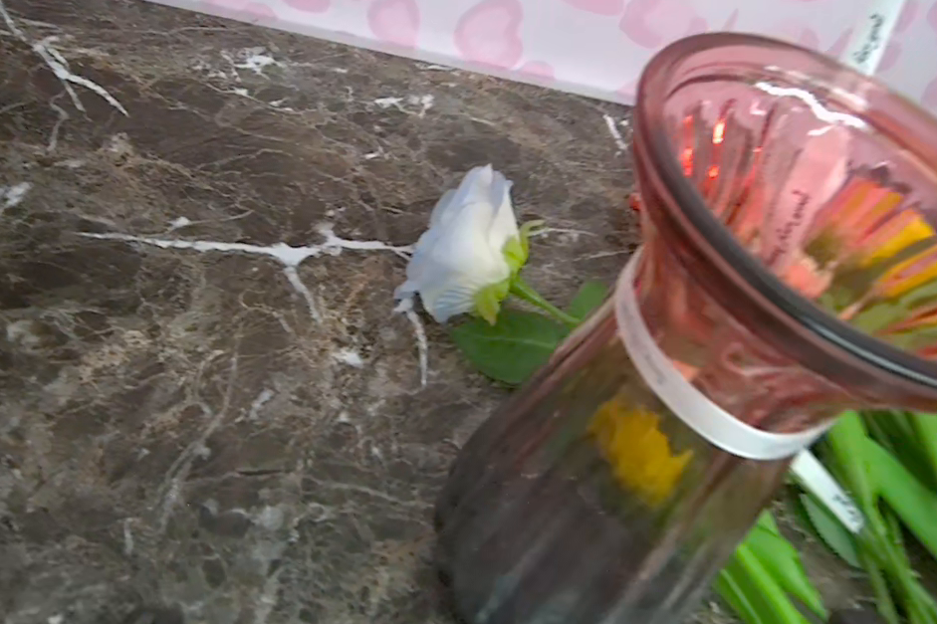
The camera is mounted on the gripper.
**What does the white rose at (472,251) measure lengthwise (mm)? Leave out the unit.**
74

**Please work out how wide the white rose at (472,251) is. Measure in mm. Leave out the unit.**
49

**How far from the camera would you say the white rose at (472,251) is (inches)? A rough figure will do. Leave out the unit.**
12

